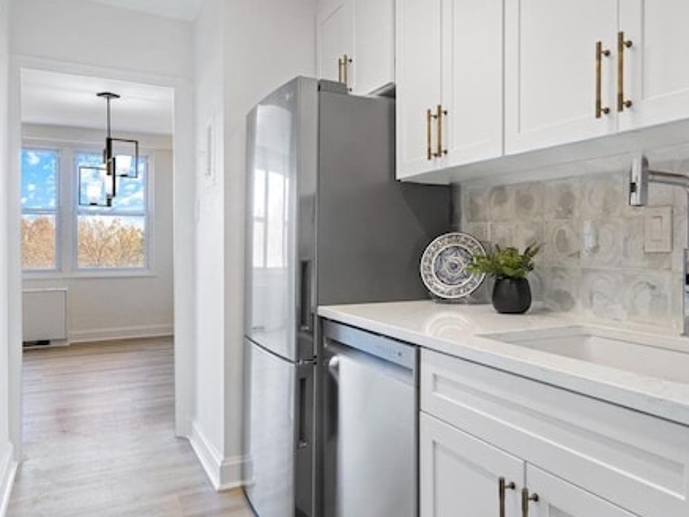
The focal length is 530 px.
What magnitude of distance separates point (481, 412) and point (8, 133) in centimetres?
273

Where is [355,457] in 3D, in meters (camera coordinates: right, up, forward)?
(0.04, -0.67, 1.82)

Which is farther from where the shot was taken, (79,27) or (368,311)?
(79,27)

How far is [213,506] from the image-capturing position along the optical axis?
2461 mm

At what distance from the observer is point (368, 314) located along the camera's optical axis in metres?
1.83

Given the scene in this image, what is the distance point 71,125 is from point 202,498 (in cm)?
506

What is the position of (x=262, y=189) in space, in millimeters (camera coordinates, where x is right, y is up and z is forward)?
(-364, 307, 2358)

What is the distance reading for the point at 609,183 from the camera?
164cm

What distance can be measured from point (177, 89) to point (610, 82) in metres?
2.68

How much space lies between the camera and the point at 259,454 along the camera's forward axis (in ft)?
7.75

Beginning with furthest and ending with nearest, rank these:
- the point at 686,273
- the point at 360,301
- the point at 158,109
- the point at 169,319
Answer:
the point at 169,319, the point at 158,109, the point at 360,301, the point at 686,273

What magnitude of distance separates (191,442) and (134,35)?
2.44 metres

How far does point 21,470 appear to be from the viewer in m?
2.80

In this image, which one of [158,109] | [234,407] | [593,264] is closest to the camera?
[593,264]

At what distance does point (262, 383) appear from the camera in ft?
7.72

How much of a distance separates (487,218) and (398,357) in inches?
34.0

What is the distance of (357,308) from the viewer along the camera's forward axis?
1.99m

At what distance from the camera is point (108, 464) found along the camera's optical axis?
114 inches

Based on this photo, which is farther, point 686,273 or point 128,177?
point 128,177

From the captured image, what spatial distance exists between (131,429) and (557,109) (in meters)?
3.15

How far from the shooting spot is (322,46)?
2746 mm

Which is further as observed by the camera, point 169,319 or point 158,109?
point 169,319

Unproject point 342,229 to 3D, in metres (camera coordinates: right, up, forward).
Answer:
(0.00, 0.11, 2.06)
